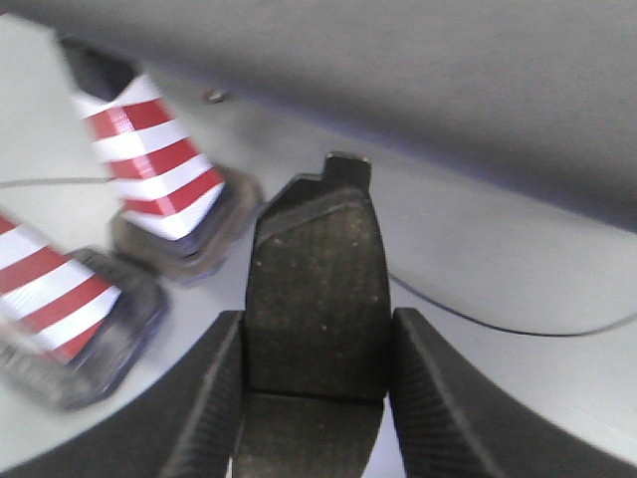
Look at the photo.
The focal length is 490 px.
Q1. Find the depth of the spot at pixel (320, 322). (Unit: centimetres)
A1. The spot at pixel (320, 322) sits 11.5 cm from the camera.

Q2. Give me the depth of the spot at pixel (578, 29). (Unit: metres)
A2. Measured from the camera, the spot at pixel (578, 29) is 0.552 m away.

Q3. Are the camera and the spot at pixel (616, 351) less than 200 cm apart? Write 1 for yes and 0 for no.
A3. 1

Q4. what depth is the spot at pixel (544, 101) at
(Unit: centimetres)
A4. In this image, the depth of the spot at pixel (544, 101) is roughly 50.0 cm.

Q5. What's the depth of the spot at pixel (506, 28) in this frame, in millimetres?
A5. The range from the camera to the spot at pixel (506, 28) is 546 mm.

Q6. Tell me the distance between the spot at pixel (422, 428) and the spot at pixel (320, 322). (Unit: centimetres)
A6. As the crow flies, the spot at pixel (422, 428) to the spot at pixel (320, 322) is 3.2 cm.

